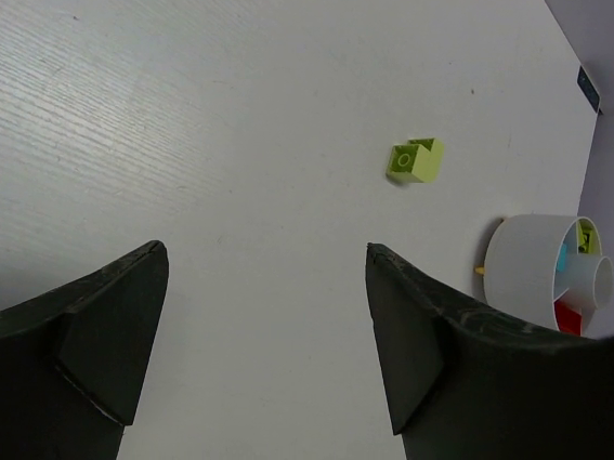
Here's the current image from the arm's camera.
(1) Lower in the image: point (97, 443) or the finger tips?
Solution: point (97, 443)
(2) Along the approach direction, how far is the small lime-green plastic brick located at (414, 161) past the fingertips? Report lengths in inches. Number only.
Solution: 8.2
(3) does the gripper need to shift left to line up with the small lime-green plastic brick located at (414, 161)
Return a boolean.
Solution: false
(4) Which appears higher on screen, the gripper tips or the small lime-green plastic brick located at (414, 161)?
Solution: the small lime-green plastic brick located at (414, 161)
